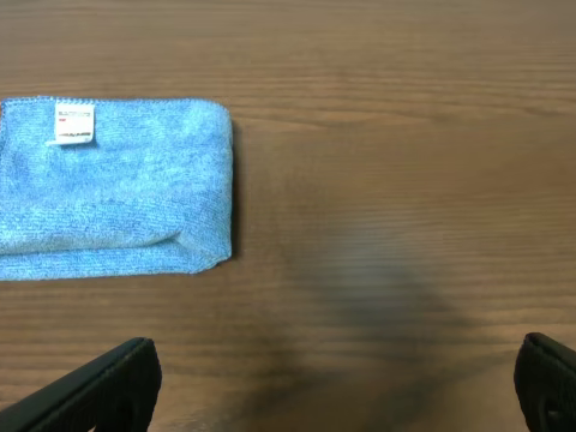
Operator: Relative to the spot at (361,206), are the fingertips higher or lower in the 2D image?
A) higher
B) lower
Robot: B) lower
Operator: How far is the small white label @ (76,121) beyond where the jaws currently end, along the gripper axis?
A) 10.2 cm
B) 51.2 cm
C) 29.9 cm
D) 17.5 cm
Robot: D) 17.5 cm
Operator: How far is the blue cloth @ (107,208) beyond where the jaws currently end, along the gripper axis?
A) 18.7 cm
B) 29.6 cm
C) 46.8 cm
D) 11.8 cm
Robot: D) 11.8 cm
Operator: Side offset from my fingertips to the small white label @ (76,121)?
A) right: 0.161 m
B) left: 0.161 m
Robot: B) left: 0.161 m
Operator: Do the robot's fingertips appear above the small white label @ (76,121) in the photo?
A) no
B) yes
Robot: A) no
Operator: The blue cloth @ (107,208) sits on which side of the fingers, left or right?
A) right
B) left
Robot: B) left
